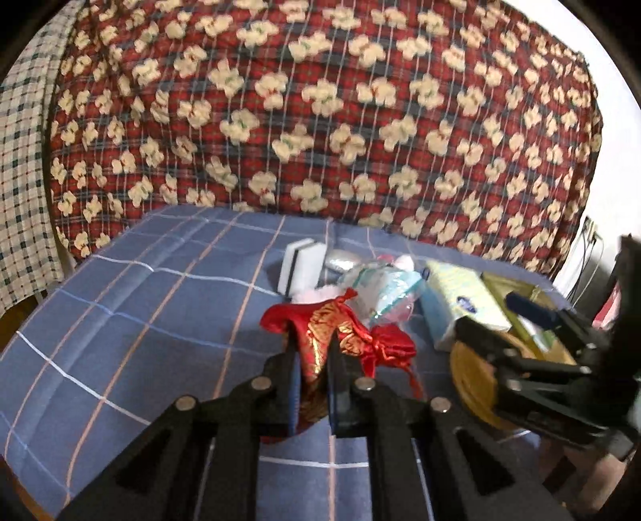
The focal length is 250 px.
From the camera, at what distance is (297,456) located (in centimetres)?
13.2

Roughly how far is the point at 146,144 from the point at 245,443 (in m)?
0.630

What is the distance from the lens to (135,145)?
41.4 cm

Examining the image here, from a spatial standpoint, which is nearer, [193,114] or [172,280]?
[172,280]

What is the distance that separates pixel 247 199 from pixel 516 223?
2.345 ft

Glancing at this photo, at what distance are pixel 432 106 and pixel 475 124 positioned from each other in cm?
12.0

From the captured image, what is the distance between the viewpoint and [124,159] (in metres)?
0.427

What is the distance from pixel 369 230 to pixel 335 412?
1.562ft

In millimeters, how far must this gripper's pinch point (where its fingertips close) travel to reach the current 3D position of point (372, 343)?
37

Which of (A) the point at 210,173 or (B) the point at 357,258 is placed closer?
(B) the point at 357,258

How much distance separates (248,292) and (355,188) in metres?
0.320

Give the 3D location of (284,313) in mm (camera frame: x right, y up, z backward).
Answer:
(-13, -17, -108)

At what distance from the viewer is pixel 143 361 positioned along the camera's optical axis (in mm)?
164

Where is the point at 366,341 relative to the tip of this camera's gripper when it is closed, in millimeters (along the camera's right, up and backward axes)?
(31, -5, -8)

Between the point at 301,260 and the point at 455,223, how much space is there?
1.501 feet

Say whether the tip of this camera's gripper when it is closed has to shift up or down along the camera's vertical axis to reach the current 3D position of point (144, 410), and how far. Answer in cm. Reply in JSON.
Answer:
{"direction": "down", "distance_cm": 6.7}

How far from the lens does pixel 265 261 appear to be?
1.100 ft

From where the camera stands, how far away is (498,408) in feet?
0.273

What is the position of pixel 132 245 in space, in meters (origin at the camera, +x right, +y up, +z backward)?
(-0.291, 0.047, -0.313)

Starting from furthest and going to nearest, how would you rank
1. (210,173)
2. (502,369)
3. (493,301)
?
(210,173)
(493,301)
(502,369)

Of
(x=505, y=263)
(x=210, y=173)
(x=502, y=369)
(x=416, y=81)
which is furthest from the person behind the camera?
(x=505, y=263)

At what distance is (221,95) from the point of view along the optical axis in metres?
0.351

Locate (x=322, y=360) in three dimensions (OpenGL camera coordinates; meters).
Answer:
(0.004, -0.035, -0.096)

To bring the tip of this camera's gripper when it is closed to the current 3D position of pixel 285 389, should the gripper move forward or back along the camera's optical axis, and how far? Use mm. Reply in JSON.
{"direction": "back", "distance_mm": 53}

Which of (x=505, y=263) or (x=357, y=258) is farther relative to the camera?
(x=505, y=263)

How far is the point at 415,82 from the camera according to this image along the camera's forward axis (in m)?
0.333

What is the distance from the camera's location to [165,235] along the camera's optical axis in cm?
35.4
